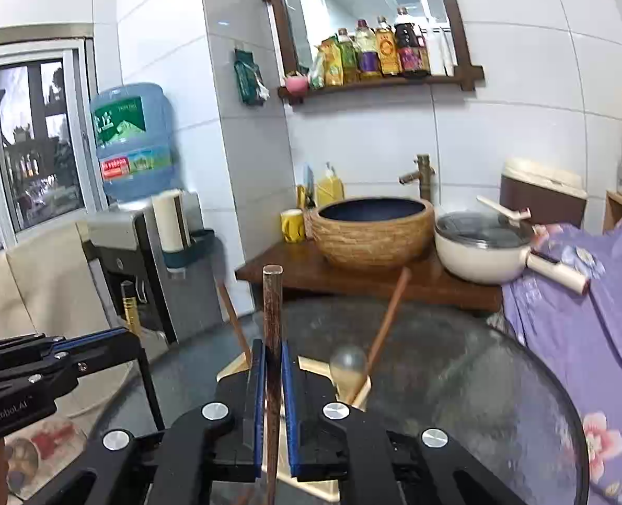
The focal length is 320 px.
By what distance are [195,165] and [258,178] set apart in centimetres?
22.8

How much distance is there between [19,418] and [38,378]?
2.1cm

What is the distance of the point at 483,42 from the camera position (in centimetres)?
81.2

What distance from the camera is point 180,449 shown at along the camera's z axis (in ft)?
0.19

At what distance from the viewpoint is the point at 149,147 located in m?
0.88

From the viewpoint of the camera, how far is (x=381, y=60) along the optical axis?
93.1 cm

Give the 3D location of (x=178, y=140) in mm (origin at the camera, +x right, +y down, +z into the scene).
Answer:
(-451, -396, 1006)

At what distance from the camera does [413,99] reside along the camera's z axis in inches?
39.81

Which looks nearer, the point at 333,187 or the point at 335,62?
the point at 335,62

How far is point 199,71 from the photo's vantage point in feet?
2.85

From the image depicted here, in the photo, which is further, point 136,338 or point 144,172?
point 144,172

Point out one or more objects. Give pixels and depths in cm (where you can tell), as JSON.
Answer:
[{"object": "ladle", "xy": [348, 362], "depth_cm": 28.7}, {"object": "round glass table", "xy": [481, 372]}, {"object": "dark wooden chopstick", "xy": [272, 315]}, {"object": "wooden handle", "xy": [389, 317], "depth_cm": 27.9}]

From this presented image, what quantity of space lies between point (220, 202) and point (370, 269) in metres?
0.53

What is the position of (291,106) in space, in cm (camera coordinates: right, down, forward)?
(-6.7, -59.2, 121.2)

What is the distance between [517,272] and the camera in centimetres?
66.8

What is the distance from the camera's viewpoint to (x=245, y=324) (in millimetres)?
694

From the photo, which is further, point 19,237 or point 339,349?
point 19,237

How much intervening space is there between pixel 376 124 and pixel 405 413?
987 millimetres
